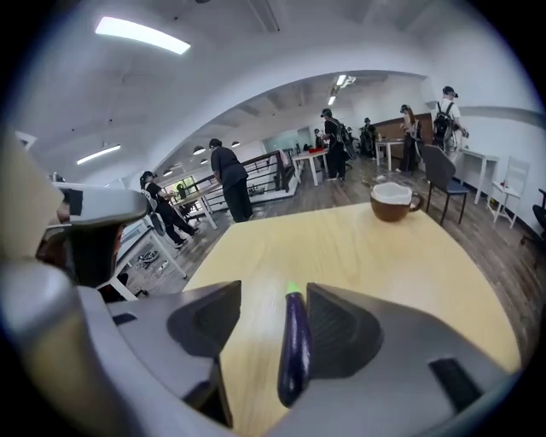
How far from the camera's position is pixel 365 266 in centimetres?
18.5

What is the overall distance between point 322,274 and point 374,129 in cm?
613.2

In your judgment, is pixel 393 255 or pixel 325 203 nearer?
pixel 393 255

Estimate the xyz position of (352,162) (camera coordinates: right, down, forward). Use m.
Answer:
(3.090, -2.273, 4.474)

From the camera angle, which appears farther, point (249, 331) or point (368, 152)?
point (368, 152)

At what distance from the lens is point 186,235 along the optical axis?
9.238ft

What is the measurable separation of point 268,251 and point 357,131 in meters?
6.92

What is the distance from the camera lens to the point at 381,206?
0.806ft

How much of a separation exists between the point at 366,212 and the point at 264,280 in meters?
0.30

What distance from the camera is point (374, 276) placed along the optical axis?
16.4 centimetres

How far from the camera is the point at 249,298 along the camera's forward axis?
19.9cm

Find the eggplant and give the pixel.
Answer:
(294, 346)

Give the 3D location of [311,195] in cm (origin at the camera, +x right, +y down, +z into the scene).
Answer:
(73.5, -49.2, 253.7)

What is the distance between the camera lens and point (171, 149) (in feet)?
9.18

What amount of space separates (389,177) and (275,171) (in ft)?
9.09

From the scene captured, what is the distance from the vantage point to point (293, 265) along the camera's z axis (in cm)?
23.7

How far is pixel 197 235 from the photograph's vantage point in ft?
8.53

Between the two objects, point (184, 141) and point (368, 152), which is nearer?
point (184, 141)
